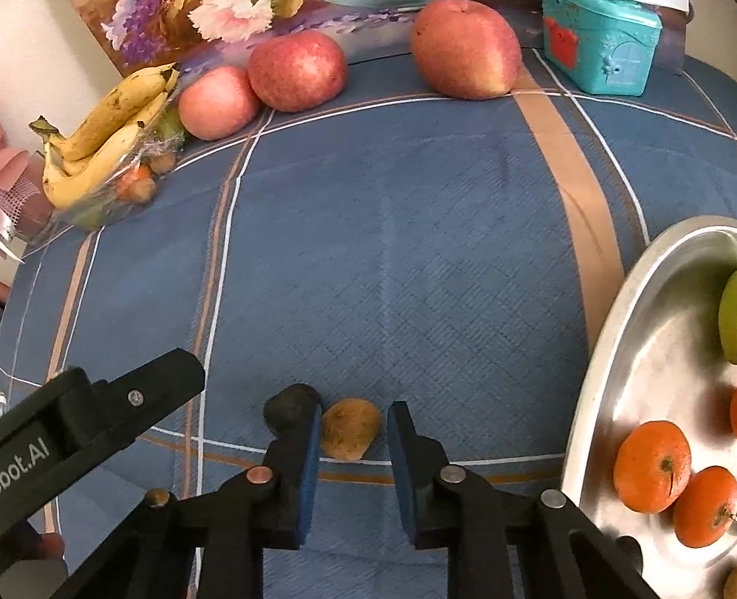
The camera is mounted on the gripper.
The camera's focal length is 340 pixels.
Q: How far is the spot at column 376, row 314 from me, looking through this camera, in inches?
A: roughly 6.0 in
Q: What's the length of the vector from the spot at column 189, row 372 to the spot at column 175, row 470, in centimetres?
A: roughly 9.4 cm
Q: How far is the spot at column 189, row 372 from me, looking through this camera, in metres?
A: roughly 0.107 m
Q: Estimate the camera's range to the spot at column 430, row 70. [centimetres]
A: roughly 18.2 cm
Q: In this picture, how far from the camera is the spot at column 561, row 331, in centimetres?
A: roughly 12.7 cm
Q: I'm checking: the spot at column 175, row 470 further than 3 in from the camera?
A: yes
